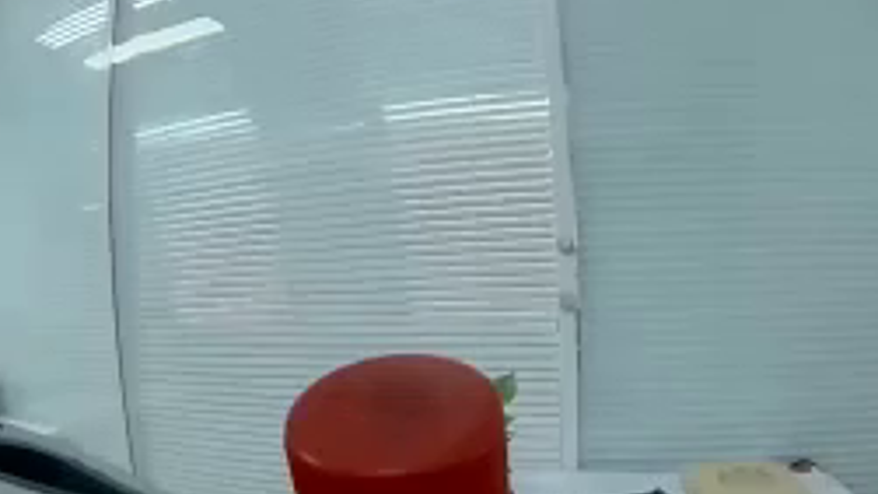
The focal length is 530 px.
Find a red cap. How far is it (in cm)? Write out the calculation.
Position in the image: (393, 443)
Edges: (294, 484), (506, 465)
Span in the image = √((506 − 294)² + (484 − 465)²) = 213 px
Physical span ≈ 3.6 cm
Distance from the camera = focal length × physical span ÷ span in the image = 530 × 3.6 ÷ 213 = 9.0 cm
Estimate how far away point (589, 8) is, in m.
0.922
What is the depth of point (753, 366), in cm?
88.9
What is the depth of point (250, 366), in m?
1.159
